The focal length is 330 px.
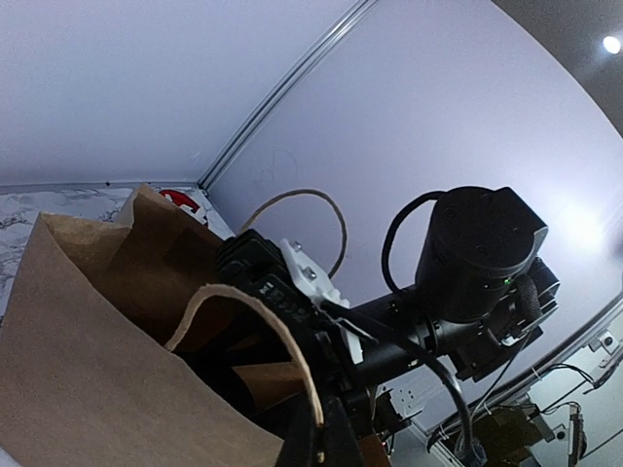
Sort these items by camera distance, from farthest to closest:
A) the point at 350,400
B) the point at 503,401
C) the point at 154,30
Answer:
the point at 503,401 → the point at 154,30 → the point at 350,400

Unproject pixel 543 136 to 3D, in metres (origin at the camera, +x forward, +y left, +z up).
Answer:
(0.630, -0.538, 0.246)

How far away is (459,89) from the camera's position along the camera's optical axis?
687mm

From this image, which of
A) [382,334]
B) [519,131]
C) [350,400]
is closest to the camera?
[350,400]

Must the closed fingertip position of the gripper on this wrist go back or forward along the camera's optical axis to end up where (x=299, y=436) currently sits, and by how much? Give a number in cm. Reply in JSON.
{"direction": "back", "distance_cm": 2.3}

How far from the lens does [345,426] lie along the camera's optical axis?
0.243 feet

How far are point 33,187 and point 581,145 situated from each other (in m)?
1.177

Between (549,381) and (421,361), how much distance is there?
123.4cm

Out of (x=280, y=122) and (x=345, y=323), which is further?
(x=280, y=122)

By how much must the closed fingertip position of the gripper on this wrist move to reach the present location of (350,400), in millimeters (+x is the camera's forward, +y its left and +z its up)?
(66, -17, -31)

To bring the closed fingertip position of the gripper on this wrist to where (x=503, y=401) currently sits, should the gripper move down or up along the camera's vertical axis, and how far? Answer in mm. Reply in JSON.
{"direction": "down", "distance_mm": 381}

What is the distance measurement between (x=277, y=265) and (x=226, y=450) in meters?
0.095

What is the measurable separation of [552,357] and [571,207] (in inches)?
15.15

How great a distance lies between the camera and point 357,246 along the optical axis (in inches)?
32.81

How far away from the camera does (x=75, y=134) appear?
0.470 meters

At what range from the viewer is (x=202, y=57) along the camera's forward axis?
565 mm

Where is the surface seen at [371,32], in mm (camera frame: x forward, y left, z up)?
(740, -142, 546)

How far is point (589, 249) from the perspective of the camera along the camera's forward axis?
0.617 metres

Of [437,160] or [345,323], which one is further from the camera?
[437,160]

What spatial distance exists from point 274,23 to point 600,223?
899mm

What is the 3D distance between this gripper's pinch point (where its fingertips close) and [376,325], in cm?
10.1

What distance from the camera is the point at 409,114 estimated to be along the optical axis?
0.741 m

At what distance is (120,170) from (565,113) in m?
1.055

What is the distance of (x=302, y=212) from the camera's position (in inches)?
34.40

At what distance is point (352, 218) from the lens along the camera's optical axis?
0.828m

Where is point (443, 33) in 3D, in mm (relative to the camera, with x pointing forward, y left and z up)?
(676, -317, 521)

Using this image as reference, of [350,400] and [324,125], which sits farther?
[324,125]
